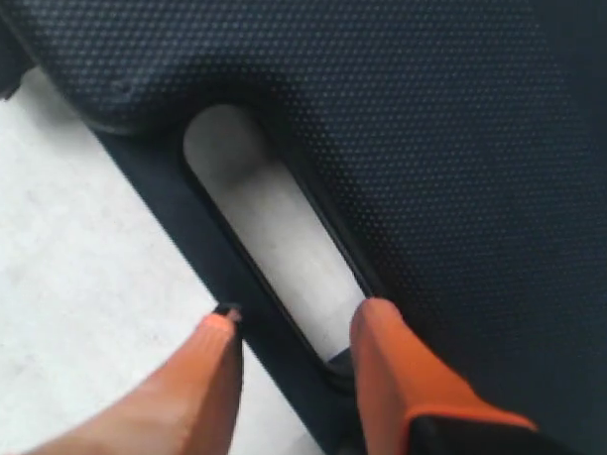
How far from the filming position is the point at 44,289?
153 mm

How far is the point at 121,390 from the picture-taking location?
0.16m

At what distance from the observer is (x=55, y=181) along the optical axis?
146 millimetres

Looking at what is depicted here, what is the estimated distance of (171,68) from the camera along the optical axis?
9.7 centimetres

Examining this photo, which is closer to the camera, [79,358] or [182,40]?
[182,40]

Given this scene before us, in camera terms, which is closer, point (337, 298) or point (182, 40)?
point (182, 40)

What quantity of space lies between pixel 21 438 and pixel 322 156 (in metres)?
0.14

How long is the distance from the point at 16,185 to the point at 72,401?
0.07m

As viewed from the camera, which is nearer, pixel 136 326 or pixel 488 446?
pixel 488 446

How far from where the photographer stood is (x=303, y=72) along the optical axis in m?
0.11

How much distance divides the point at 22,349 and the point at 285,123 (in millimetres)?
113

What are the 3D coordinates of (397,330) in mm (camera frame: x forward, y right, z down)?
(102, 19, 21)

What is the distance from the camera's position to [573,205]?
0.12 meters

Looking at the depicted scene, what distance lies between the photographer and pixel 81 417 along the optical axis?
0.532ft

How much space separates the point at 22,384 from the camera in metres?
0.16

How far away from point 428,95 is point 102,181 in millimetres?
97

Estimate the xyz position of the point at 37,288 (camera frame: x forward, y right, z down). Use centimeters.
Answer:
(15.2, -8.2, 1.9)
